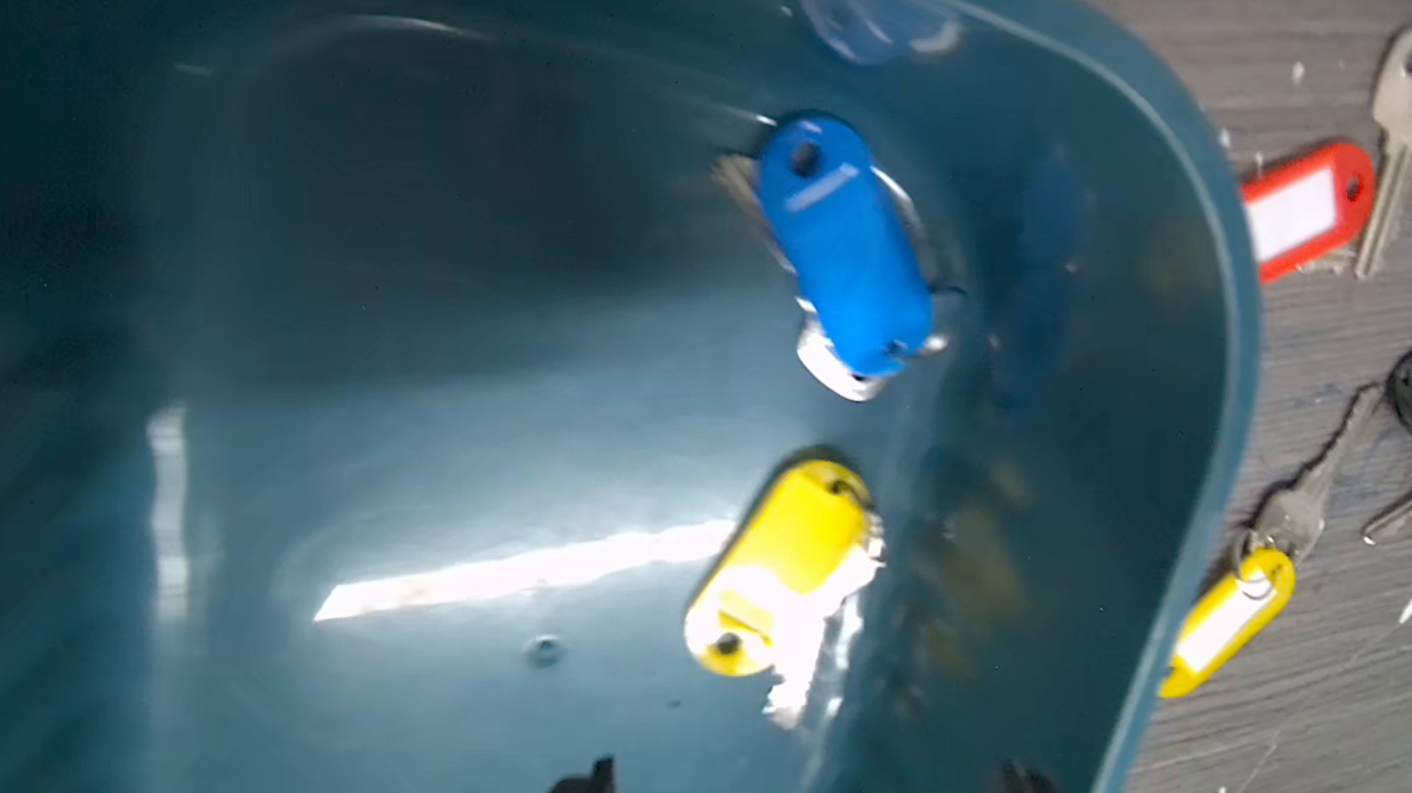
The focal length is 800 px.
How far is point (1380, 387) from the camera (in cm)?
20.8
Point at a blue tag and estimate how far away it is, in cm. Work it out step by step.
Position in the image: (825, 204)
Endpoints: (788, 121), (901, 365)
Size in pixels = √((901 − 788)² + (365 − 121)²) = 269 px
True size ≈ 4.7 cm
Distance from the camera = focal length × true size ÷ size in pixels = 800 × 4.7 ÷ 269 = 14.0 cm
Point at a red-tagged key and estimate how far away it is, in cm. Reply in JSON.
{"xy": [1310, 199], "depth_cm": 18.2}
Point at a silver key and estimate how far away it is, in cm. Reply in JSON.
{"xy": [1286, 526], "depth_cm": 21.2}
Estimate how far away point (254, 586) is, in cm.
14.0
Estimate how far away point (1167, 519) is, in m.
0.112
